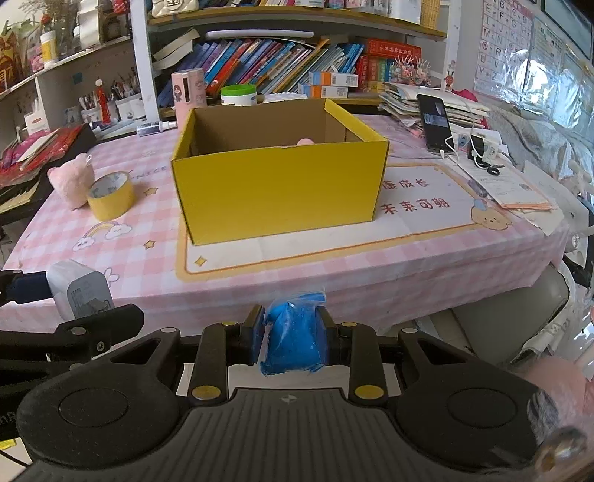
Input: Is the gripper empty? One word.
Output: No
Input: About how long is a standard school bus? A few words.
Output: About 11 to 12 metres
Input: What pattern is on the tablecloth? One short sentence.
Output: It has a pink and white checked pattern.
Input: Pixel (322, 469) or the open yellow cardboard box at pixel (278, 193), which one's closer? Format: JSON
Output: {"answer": "pixel (322, 469)"}
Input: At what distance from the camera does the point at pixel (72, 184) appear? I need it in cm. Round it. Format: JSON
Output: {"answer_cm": 34}
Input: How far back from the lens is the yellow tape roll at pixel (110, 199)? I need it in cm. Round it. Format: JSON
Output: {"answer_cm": 36}
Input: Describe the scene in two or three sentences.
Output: A gripper holds a blue plastic-wrapped item in front of a table with an open yellow box on it. A roll of tape, a phone and papers are also on the table. Behind it are shelves filled with books and other items.
